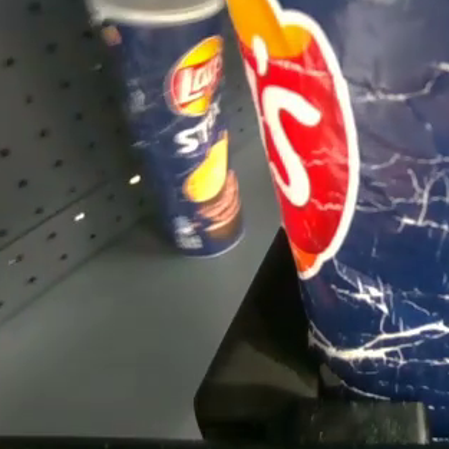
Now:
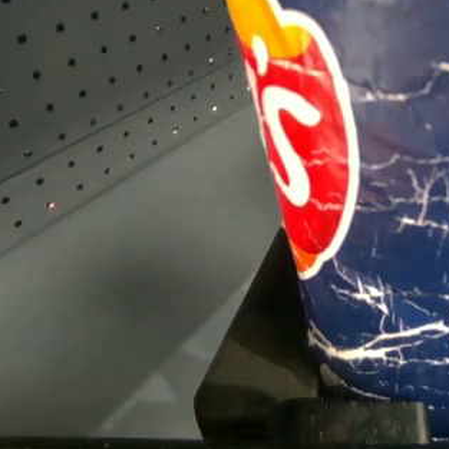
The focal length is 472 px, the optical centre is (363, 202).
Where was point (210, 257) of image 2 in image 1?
[223, 302]
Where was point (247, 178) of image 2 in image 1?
[257, 216]
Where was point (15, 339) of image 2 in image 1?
[31, 400]
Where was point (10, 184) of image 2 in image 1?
[22, 242]
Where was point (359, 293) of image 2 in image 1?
on the gripper
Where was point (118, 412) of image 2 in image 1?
out of view
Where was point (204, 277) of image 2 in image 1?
[218, 324]
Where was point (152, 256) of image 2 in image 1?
[165, 304]
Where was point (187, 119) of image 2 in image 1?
hidden
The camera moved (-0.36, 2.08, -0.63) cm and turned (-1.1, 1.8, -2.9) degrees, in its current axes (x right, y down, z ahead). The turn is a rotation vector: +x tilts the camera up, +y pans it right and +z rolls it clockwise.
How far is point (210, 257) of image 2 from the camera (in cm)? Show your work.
Match in image 1: (223, 302)
Lens distortion: small
Corrected for the turn = (223, 302) rotated by (1.1, -1.8, 2.9) degrees = (203, 286)
Parallax in y = 286 − 257 = 29 px
Pixels from centre = 286 − 202 = 84 px
Depth = (focal length × move down − pixels from centre × move ahead) ÷ parallax = (472 × 2.08 − 84 × (-0.63)) ÷ 29 = (981.76 − (-52.92)) ÷ 29 = 1034.68 ÷ 29 = 35.7 cm
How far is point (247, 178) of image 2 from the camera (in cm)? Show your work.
Match in image 1: (257, 216)
Lens distortion: small
Corrected for the turn = (257, 216) rotated by (1.1, -1.8, 2.9) degrees = (241, 201)
Parallax in y = 201 − 178 = 23 px
Pixels from centre = 201 − 202 = -1 px
Depth = (focal length × move down − pixels from centre × move ahead) ÷ parallax = (472 × 2.08 − (-1) × (-0.63)) ÷ 23 = (981.76 − 0.63) ÷ 23 = 981.13 ÷ 23 = 42.7 cm
